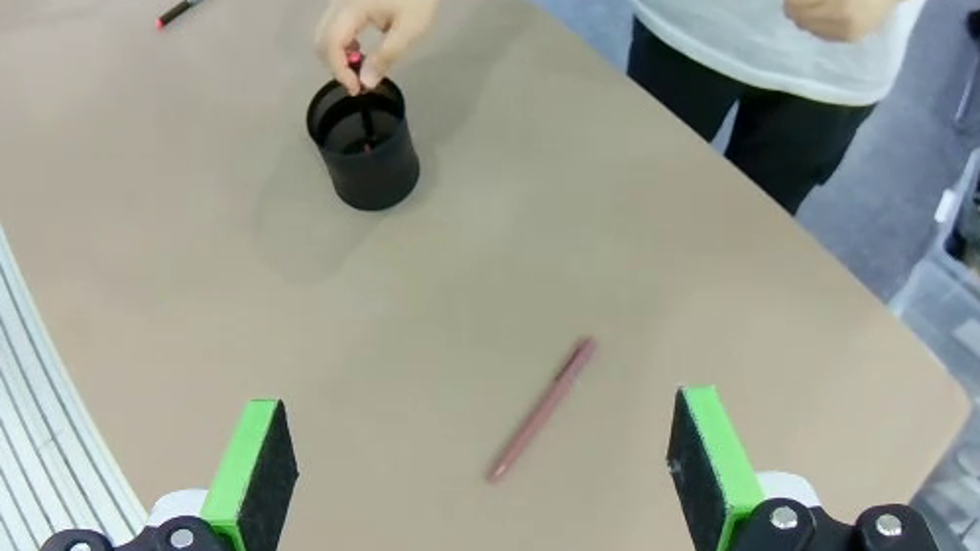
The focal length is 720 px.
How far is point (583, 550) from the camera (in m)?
0.497
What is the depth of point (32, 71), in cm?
75.0
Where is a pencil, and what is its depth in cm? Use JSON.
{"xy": [581, 353], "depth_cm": 56.4}
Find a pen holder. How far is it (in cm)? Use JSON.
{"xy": [380, 182], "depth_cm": 60.1}
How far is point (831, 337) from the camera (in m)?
0.557
